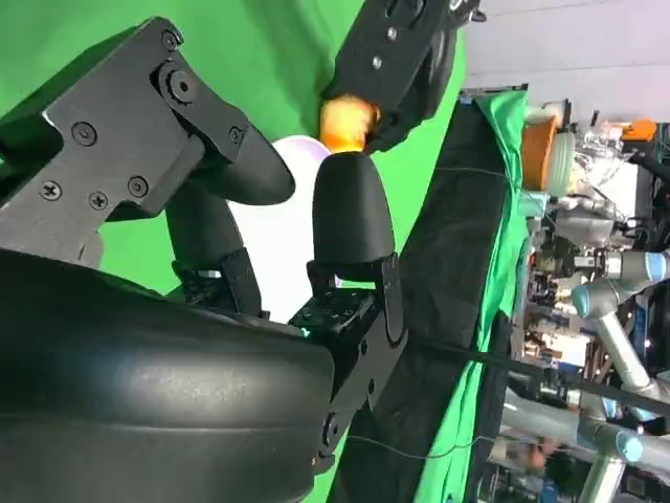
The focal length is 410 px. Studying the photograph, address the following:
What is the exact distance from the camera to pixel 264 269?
0.35m

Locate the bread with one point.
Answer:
(348, 119)

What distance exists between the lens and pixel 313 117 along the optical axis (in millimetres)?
393

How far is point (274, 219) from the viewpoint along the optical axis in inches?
14.15

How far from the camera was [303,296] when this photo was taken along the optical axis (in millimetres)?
404

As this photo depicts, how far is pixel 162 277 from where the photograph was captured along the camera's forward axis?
271 millimetres

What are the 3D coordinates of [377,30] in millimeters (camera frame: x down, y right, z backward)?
(-163, 31, -296)

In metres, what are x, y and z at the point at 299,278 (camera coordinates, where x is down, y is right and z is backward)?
(0.022, -0.034, -0.398)

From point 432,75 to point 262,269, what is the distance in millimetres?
208

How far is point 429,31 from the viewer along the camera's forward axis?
0.29 m

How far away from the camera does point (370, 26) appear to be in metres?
0.29

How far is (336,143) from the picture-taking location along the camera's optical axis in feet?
1.23
